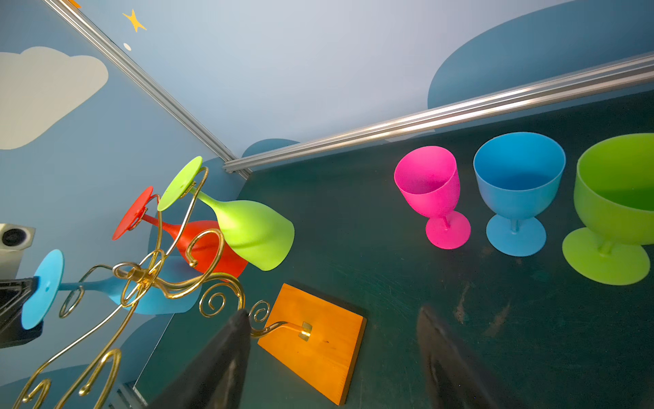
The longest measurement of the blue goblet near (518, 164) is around 18.1 cm.
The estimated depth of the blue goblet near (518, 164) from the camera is 30.3 cm.
